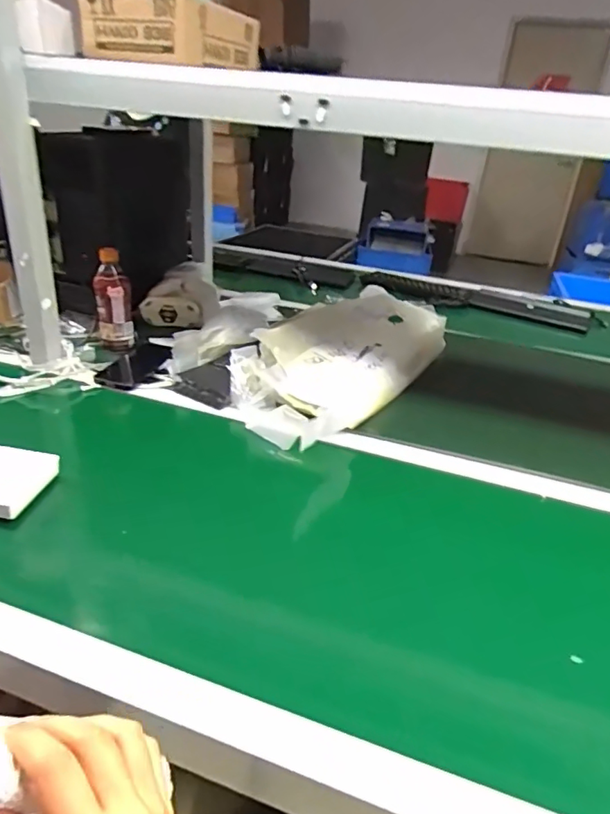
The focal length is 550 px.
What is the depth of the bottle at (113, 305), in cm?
104.0
